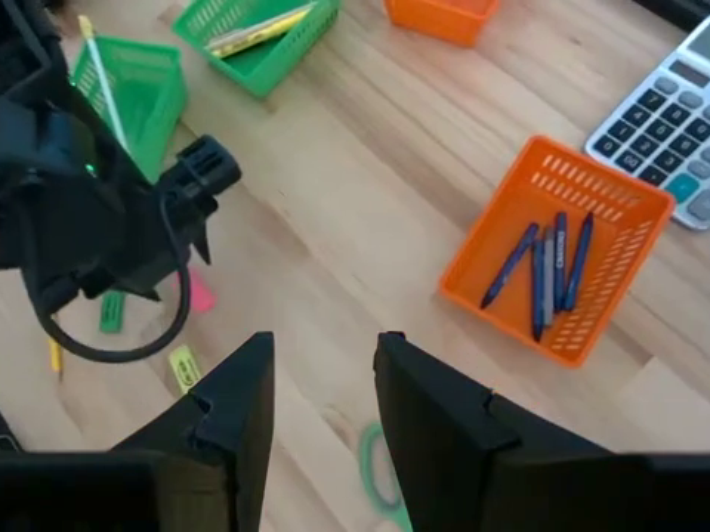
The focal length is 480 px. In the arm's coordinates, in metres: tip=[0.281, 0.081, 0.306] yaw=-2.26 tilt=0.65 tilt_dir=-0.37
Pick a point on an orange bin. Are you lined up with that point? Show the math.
Orange bin: pixel (562, 246)
Going straight down, the gripper lands at: (384, 382)
Gap right in the image ≈ 0.153 m
Gap up in the image ≈ 0.111 m
Image right, in the arm's axes = (cos(yaw), sin(yaw)) = (cos(-2.26), sin(-2.26)) = (-0.636, -0.772)
Image up, in the arm's axes = (-sin(yaw), cos(yaw)) = (0.772, -0.636)
Move = gap right × image right + gap up × image up = 0.153 × (-0.636, -0.772) + 0.111 × (0.772, -0.636) = (-0.012, -0.189) m
New position = tip + move = (0.281, 0.081) + (-0.012, -0.189) = (0.269, -0.108) m
Distance to move = √((-0.012)² + (-0.189)²) = 0.189 m
Lined up (within 0.02 m)? 0.189 ≥ 0.02, so no
